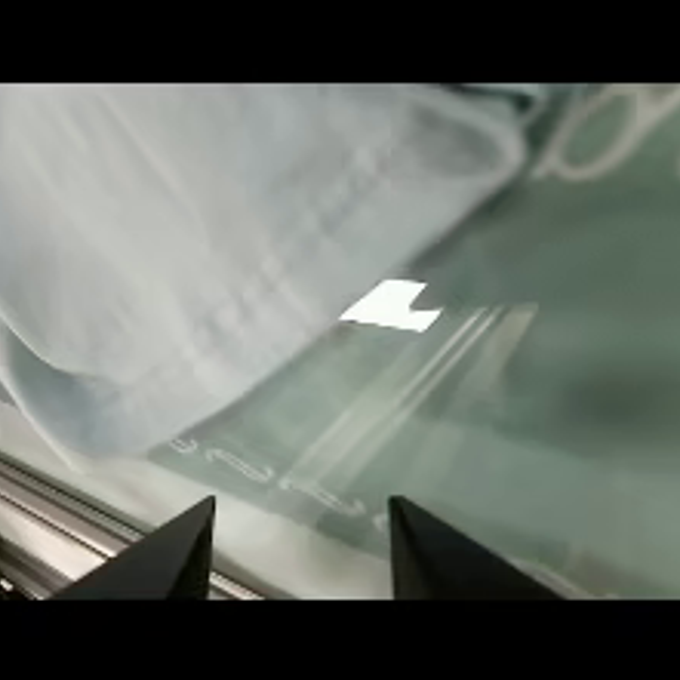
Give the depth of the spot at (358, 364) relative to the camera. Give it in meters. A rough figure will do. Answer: 0.19 meters
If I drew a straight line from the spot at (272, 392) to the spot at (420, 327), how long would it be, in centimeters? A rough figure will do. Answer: 7 centimeters
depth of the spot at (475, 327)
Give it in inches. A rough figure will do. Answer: 6 inches
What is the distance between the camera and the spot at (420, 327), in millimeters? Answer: 165 millimeters
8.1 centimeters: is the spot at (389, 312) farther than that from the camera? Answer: yes
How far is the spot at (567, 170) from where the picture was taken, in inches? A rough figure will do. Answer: 5 inches
